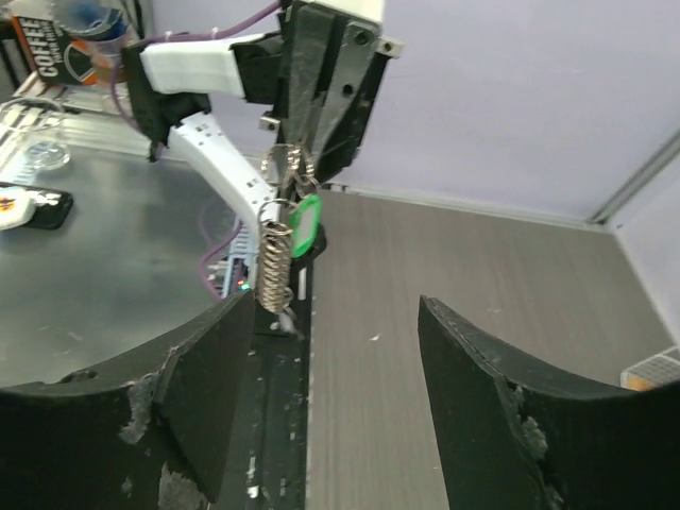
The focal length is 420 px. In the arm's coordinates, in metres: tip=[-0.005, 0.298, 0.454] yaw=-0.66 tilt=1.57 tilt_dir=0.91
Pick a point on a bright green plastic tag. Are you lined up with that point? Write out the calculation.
Bright green plastic tag: pixel (305, 217)
Going straight down, the gripper lands at: (266, 506)
Error right in the image: about -0.010 m (measured parallel to the ground, though from here the point appears right of the landing spot)
Error up in the image: about 0.092 m
Image right, in the arm's axes = (cos(yaw), sin(yaw)) = (cos(-0.66), sin(-0.66)) = (0.790, -0.613)
Image up, in the arm's axes = (-sin(yaw), cos(yaw)) = (0.613, 0.790)
Move = error right * image right + error up * image up = -0.010 * (0.790, -0.613) + 0.092 * (0.613, 0.790) = (0.048, 0.079) m
Goal = tip + move = (-0.005, 0.298) + (0.048, 0.079) = (0.043, 0.377) m
Length of the move = sqrt(0.048^2 + 0.079^2) = 0.092 m
Lined up (within 0.02 m)? 0.092 >= 0.02, so no
